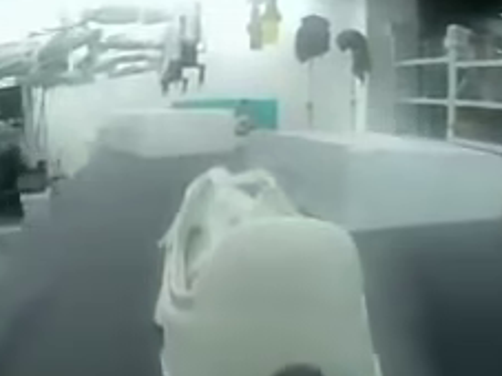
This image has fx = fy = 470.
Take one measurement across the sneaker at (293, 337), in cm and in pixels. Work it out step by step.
Real span ≈ 6.6 cm
Endpoints: (162, 337), (370, 337)
Span in the image = 370 − 162 = 208 px
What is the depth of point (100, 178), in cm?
98.4
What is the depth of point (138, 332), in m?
0.311
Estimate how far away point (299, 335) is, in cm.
13.0
